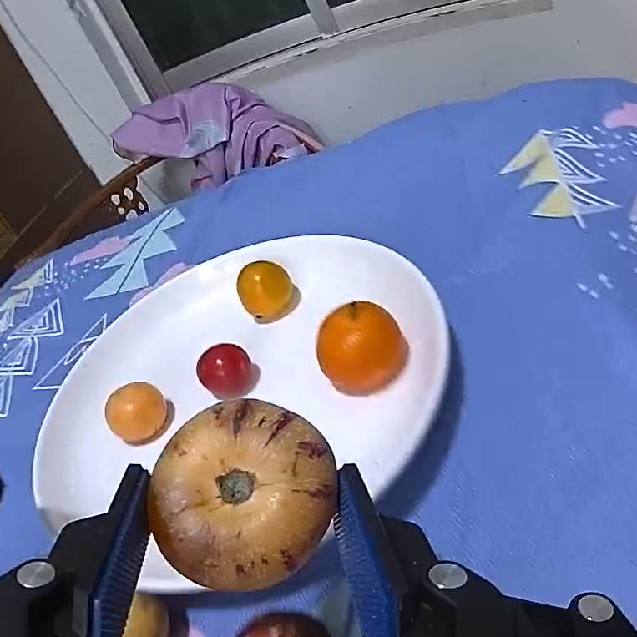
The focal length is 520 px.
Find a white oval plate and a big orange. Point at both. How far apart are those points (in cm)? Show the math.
White oval plate: at (155, 341), depth ≈ 38.2 cm
Big orange: at (359, 341), depth ≈ 25.2 cm
Gap across the image ≈ 12.4 cm
Depth gap = 38.2 - 25.2 = 13.0 cm
Straight-line distance = √(gap across the image² + depth gap²) = √(12.4² + 13.0²) = 18.0 cm
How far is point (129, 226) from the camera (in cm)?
62.7
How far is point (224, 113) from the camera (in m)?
1.011
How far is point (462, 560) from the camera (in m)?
0.189
